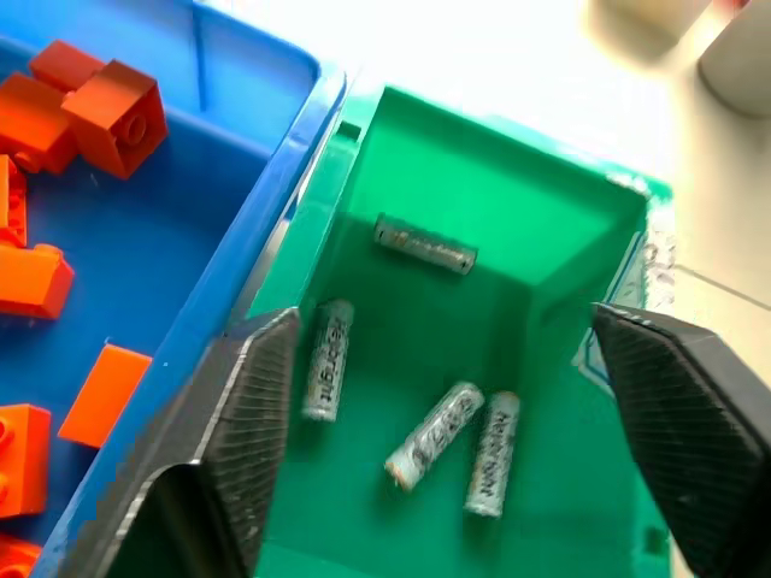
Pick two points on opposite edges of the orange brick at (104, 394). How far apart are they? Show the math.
True span ≈ 3.2 cm
Opposite edges: (78, 442), (129, 351)
Span in pixels = √((129 − 78)² + (442 − 351)²) = 104 px
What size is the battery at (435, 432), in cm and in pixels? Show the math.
True span ≈ 5.2 cm
Opposite edges: (395, 478), (476, 387)
Span in pixels = √((476 − 395)² + (478 − 387)²) = 122 px
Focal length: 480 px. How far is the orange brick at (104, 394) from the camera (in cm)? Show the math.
Depth = focal length × true span / span in pixels = 480 × 3.2 / 104 = 14.8 cm
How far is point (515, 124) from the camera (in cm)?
17.3
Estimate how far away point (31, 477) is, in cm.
14.4
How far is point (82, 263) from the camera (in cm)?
18.9
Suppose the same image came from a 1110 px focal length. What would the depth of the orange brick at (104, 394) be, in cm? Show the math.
Depth = focal length × true span / span in pixels = 1110 × 3.2 / 104 = 34.2 cm
